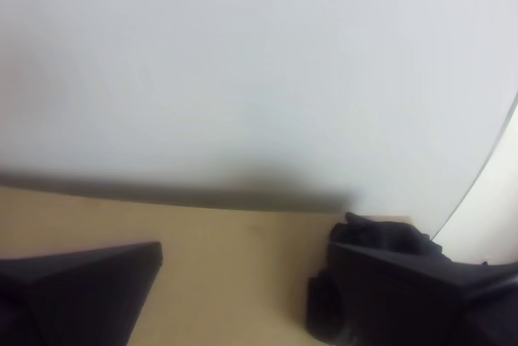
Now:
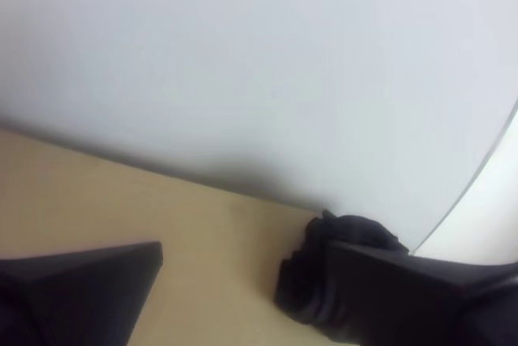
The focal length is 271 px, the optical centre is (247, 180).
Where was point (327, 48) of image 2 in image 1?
[323, 33]
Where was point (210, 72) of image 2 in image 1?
[198, 83]
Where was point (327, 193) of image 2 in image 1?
[347, 185]
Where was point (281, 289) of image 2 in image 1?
[311, 313]
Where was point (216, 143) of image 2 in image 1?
[222, 155]
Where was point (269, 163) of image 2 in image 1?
[282, 166]
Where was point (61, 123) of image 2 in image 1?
[60, 162]
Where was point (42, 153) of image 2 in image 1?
[45, 201]
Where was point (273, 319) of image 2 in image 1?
[306, 345]
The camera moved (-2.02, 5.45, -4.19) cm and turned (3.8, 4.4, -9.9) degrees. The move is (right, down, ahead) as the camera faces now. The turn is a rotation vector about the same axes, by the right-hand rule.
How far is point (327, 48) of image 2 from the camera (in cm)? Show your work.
Same point in image 1: (323, 33)
Lens distortion: too large to triangulate
Estimated depth ≈ 43.7 cm
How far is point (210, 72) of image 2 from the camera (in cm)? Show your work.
Same point in image 1: (198, 83)
Lens distortion: too large to triangulate
Estimated depth ≈ 48.8 cm
